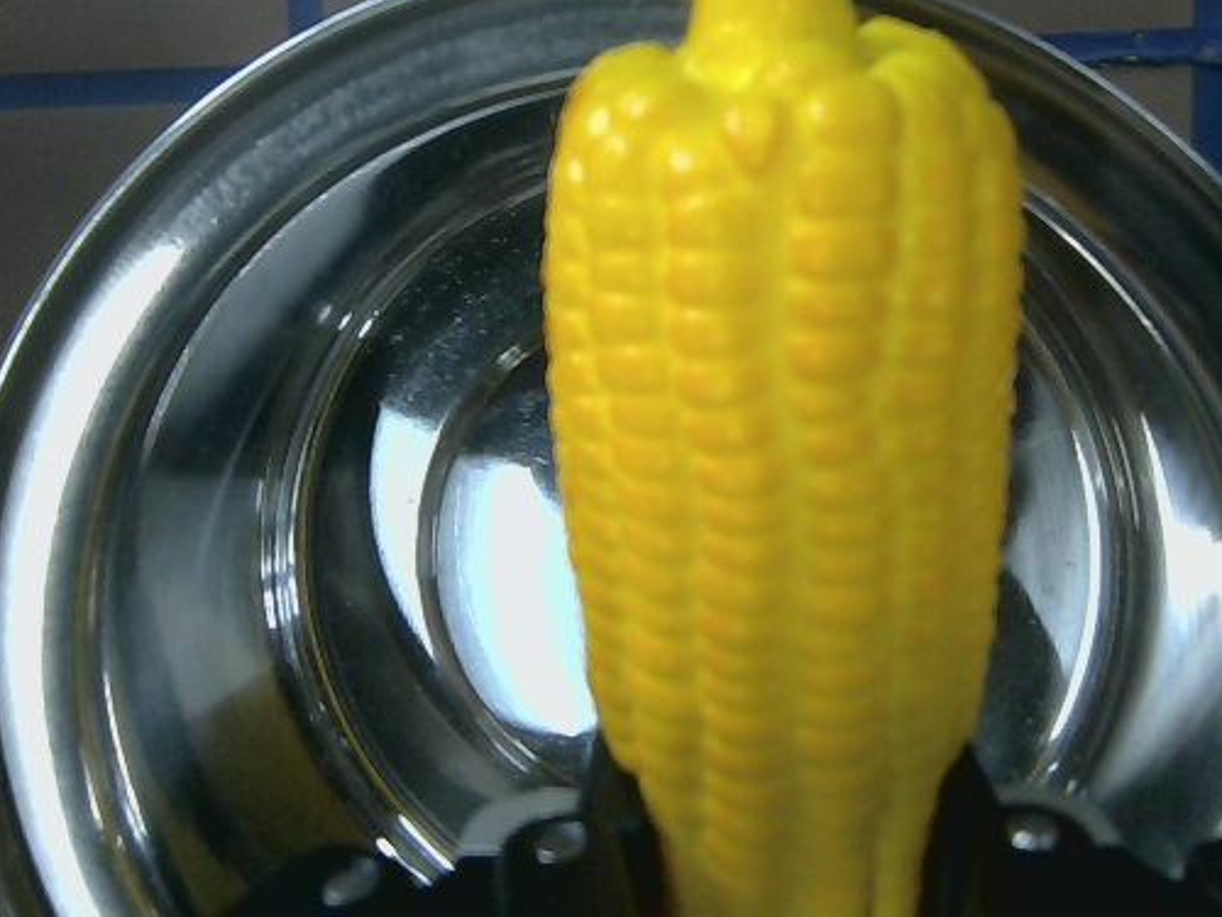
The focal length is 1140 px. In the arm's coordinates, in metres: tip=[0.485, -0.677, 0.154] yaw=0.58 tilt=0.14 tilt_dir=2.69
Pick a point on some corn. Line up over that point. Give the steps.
Corn: pixel (785, 221)
Where the gripper would land: (768, 742)
Gap right in the image ≈ 0.004 m
Gap up in the image ≈ 0.068 m
Image right, in the arm's axes = (cos(yaw), sin(yaw)) = (cos(0.58), sin(0.58)) = (0.836, 0.548)
Image up, in the arm's axes = (-sin(yaw), cos(yaw)) = (-0.548, 0.836)
Move = gap right * image right + gap up * image up = 0.004 * (0.836, 0.548) + 0.068 * (-0.548, 0.836) = (-0.034, 0.059) m
Target = tip + move = (0.485, -0.677) + (-0.034, 0.059) = (0.451, -0.618) m
Distance to move = sqrt((-0.034)^2 + 0.059^2) = 0.068 m
Already lined up (within 0.02 m)? 0.068 >= 0.02, so no
